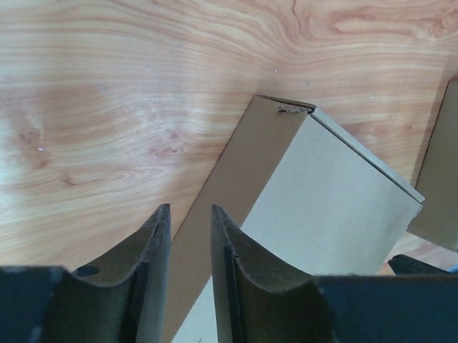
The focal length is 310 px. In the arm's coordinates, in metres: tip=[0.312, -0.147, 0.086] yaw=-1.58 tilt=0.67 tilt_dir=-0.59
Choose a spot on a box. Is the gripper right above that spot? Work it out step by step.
Box: at (451, 224)
Spot straight below the gripper: (143, 162)
Error right in the image ≈ 0.345 m
Error up in the image ≈ -0.100 m
Image right, in the arm's axes = (cos(yaw), sin(yaw)) = (cos(-1.58), sin(-1.58)) = (-0.009, -1.000)
Image up, in the arm's axes = (-sin(yaw), cos(yaw)) = (1.000, -0.009)
Move = error right * image right + error up * image up = 0.345 * (-0.009, -1.000) + (-0.100) * (1.000, -0.009) = (-0.103, -0.344) m
Target = tip + move = (0.312, -0.147) + (-0.103, -0.344) = (0.209, -0.491) m
Distance to move = sqrt((-0.103)^2 + (-0.344)^2) = 0.359 m
Lined up (within 0.02 m)? 0.359 >= 0.02, so no
